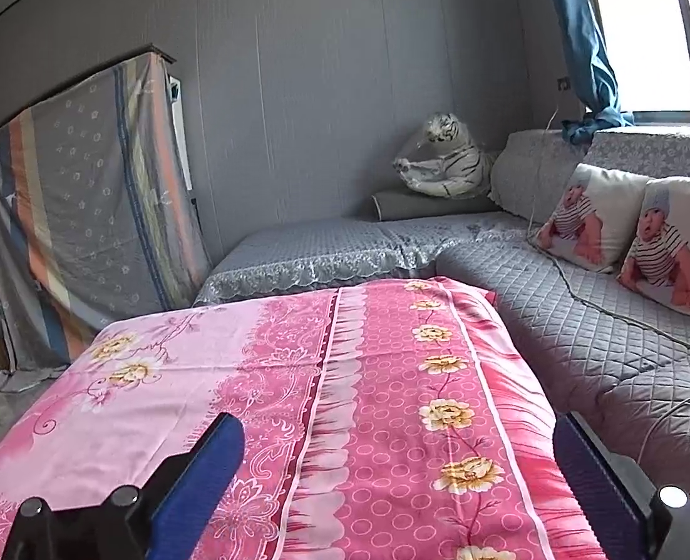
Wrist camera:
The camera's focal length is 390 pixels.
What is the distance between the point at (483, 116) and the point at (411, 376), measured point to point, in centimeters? Roughly 234.0 centimeters
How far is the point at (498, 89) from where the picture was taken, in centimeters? Roughly 219.3 centimeters
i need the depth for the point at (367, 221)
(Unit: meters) Roughly 2.169 meters
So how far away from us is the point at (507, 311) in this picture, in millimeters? Roughly 854 millimeters
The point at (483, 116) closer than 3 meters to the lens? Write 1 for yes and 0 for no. 1
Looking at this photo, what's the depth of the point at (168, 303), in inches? Roughly 76.0 inches
